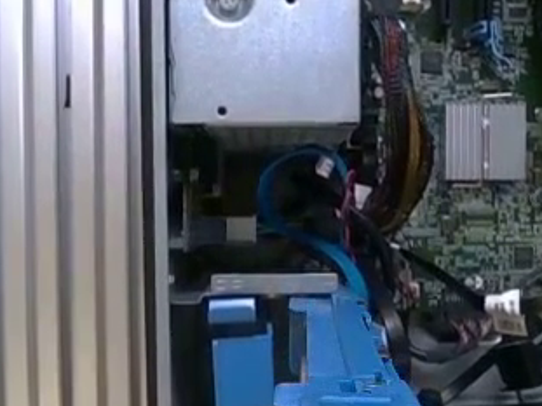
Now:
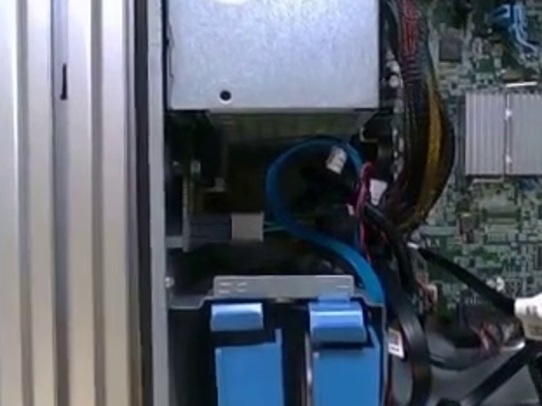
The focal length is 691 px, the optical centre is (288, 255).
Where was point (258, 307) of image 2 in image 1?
[252, 302]
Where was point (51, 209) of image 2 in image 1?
[55, 212]
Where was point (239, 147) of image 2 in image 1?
[234, 154]
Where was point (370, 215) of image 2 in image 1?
[354, 218]
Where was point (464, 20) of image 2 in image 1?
[444, 34]
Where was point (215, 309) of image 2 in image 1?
[212, 304]
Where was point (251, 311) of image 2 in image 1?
[245, 305]
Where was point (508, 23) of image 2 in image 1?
[484, 38]
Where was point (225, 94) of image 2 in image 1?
[222, 110]
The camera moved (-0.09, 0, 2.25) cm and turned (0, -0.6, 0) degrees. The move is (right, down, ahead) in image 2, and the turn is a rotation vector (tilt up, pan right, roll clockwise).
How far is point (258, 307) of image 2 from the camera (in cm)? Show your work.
Same point in image 1: (252, 302)
Lens distortion: small
With the camera's turn undone = (252, 302) rotated by (0, 0.6, 0) degrees = (259, 302)
Disparity in y = 302 - 307 = -5 px, too small to triangulate
Estimated depth ≈ 21.5 cm
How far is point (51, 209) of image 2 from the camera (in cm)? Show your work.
Same point in image 1: (55, 212)
Lens distortion: small
With the camera's turn undone = (55, 212) rotated by (0, 0.6, 0) degrees = (63, 212)
Disparity in x = 63 - 51 = 12 px
Pixels from centre = 63 - 288 = -225 px
Depth = (focal length * move right - pixels from centre * move ahead) / disparity = (691 * (-0.09) - (-225) * 2.25) / 12 = (-62.19 - (-506.25)) / 12 = 444.06 / 12 = 37.0 cm
